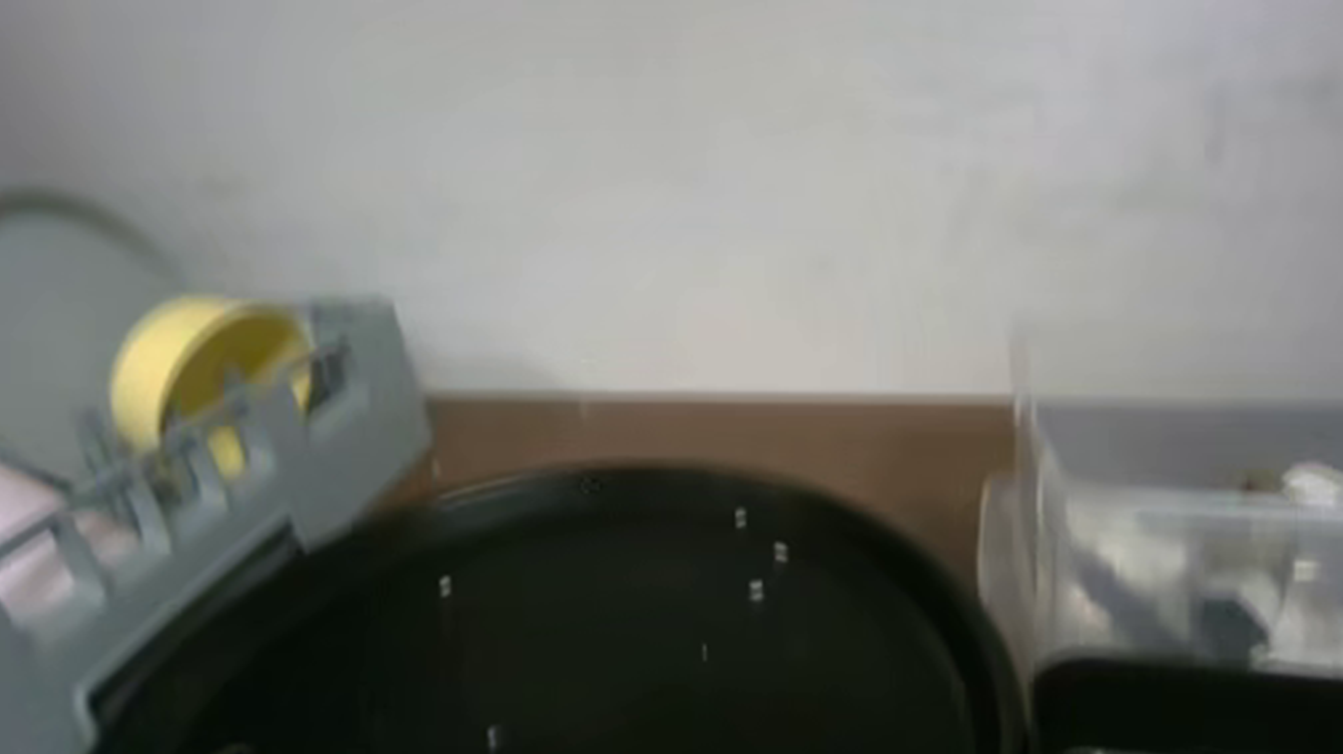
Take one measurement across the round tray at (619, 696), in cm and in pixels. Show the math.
Actual size ≈ 37.0 cm
Edge pixels: (102, 712), (1019, 712)
Size in the image = 1019 - 102 = 917 px
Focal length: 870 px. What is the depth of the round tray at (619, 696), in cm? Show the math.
Depth = focal length × actual size / size in the image = 870 × 37.0 / 917 = 35.1 cm
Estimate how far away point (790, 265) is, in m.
0.59
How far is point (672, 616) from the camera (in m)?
0.41
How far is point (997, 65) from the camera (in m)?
0.50
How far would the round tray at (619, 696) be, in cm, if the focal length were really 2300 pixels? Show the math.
Depth = focal length × actual size / size in the image = 2300 × 37.0 / 917 = 92.8 cm
